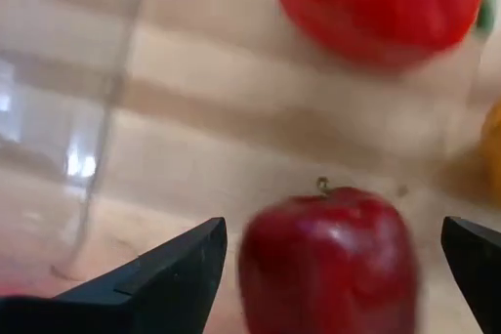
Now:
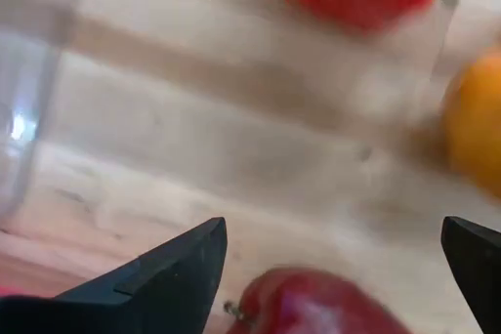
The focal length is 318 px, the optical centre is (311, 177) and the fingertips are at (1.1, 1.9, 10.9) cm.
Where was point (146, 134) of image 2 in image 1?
[186, 181]
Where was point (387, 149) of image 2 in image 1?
[424, 185]
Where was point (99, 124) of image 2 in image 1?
[145, 174]
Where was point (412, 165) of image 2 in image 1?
[452, 201]
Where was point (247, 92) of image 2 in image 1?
[280, 136]
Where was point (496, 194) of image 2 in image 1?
out of view
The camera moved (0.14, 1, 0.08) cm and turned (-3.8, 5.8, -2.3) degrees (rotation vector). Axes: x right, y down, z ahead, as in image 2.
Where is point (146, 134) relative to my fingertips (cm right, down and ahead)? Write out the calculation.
In image 1: (186, 181)
Lens distortion: small
Corrected for the turn = (186, 181) rotated by (3.8, -5.8, 2.3) degrees = (147, 154)
Disparity in y = 154 - 134 = 20 px
Pixels from centre = 154 - 177 = -23 px
Depth = (focal length · move down - pixels from centre · move ahead) / disparity = (318 · 1 - (-23) · 0.08) / 20 = (318 - (-1.84)) / 20 = 319.84 / 20 = 16.0 cm
Right of the camera = (x - centre x) · depth / focal length = (146 - 311) · 16.0 / 318 = -8.3 cm
Down from the camera = (y - centre y) · depth / focal length = (134 - 177) · 16.0 / 318 = -2.2 cm
Offset = (right, down, depth) - fingertips = (-8.3, -2.2, 16.0) - (1.1, 1.9, 10.9) = (-9.4, -4.1, 5.1) cm
Between the fingers? no
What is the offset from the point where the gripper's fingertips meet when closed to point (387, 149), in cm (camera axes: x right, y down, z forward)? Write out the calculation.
In image 1: (424, 185)
Lens distortion: small
Corrected for the turn = (424, 185) rotated by (3.8, -5.8, 2.3) degrees = (389, 168)
Disparity in y = 168 - 149 = 19 px
Pixels from centre = 168 - 177 = -9 px
Depth = (focal length · move down - pixels from centre · move ahead) / disparity = (318 · 1 - (-9) · 0.08) / 19 = (318 - (-0.72)) / 19 = 318.72 / 19 = 16.8 cm
Right of the camera = (x - centre x) · depth / focal length = (387 - 311) · 16.8 / 318 = 4.0 cm
Down from the camera = (y - centre y) · depth / focal length = (149 - 177) · 16.8 / 318 = -1.5 cm
Offset = (right, down, depth) - fingertips = (4.0, -1.5, 16.8) - (1.1, 1.9, 10.9) = (2.9, -3.4, 5.9) cm
Between the fingers? no
